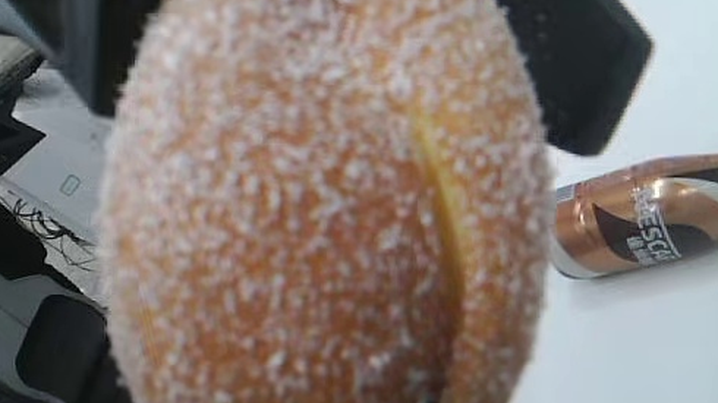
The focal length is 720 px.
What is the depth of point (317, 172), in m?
0.070
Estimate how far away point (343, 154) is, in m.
0.070
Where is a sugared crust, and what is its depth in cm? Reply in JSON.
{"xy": [323, 204], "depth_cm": 7.0}
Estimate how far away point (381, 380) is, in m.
0.072
